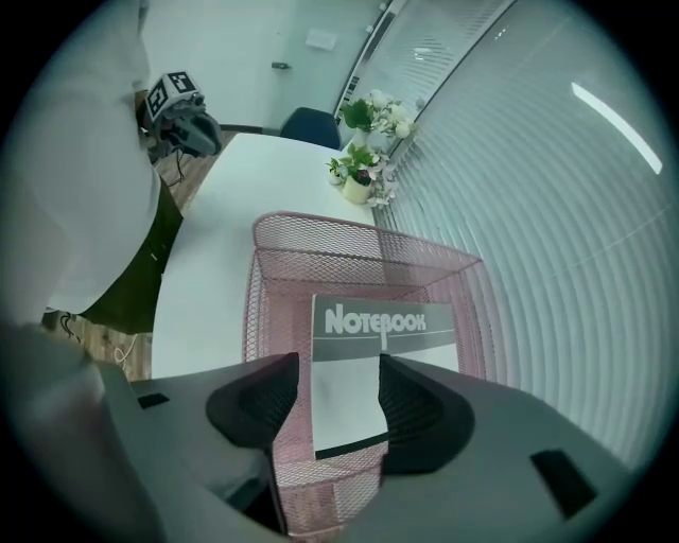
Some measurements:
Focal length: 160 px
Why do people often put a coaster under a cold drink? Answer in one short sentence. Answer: A coaster keeps moisture from the glass from marking the table.
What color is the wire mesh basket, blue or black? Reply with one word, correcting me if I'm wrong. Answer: Pink
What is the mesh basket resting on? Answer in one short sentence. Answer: The mesh basket is on a white table.
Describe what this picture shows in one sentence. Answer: A gripper reaches toward a notebook in a mesh basket on a white table, with potted flowers and a ribbed translucent wall nearby.
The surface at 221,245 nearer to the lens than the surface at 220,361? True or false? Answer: false
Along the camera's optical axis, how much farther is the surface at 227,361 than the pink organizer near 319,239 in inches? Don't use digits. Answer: five inches
